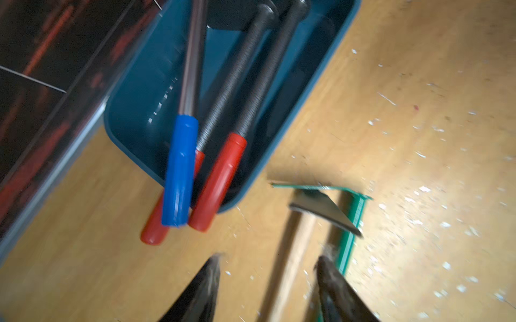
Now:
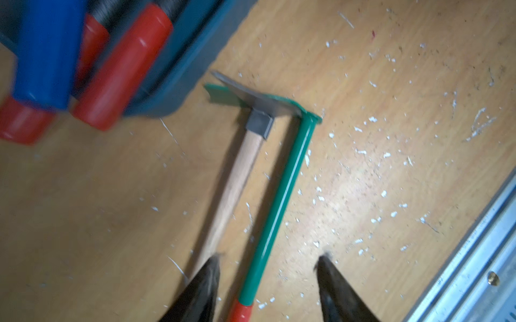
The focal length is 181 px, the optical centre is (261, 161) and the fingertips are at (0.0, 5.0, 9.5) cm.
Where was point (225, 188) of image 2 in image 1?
[287, 261]
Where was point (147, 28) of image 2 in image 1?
[231, 152]
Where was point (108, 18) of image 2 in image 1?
[204, 145]
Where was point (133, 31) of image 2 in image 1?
[222, 158]
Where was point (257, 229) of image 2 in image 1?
[316, 295]
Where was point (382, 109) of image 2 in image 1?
[434, 178]
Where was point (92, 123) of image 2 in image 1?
[199, 229]
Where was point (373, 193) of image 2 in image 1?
[434, 265]
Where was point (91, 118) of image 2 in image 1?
[199, 226]
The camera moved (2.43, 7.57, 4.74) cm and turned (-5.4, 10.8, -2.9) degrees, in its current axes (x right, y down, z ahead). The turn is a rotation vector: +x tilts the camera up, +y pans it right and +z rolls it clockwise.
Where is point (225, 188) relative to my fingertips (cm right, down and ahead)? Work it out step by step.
Match in image 1: (287, 261)
Lens distortion: small, but non-square pixels can throw off triangulation
Depth ≈ 21.6 cm
Right of the camera ≈ -4.3 cm
Down from the camera ≈ 3.0 cm
Offset = (right, down, depth) − fingertips = (-4.3, 3.0, 21.6) − (0.0, 5.0, 9.5) = (-4.3, -2.0, 12.1) cm
Between the fingers? no
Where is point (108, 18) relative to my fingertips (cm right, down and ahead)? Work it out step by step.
Match in image 1: (204, 145)
Lens distortion: small
Corrected for the turn = (204, 145) rotated by (5.4, -10.8, 2.9) degrees = (164, 121)
Shift in y = 121 − 18 = 103 px
Pixels from centre = 121 − 161 = -40 px
Depth = (focal length × move down − pixels from centre × move ahead) ÷ shift = (181 × 7.57 − (-40) × 4.74) ÷ 103 = (1370.17 − (-189.6)) ÷ 103 = 1559.77 ÷ 103 = 15.1 cm
Right of the camera ≈ -12.8 cm
Down from the camera ≈ -11.2 cm
Offset = (right, down, depth) − fingertips = (-12.8, -11.2, 15.1) − (0.0, 5.0, 9.5) = (-12.8, -16.2, 5.6) cm
Between the fingers? no
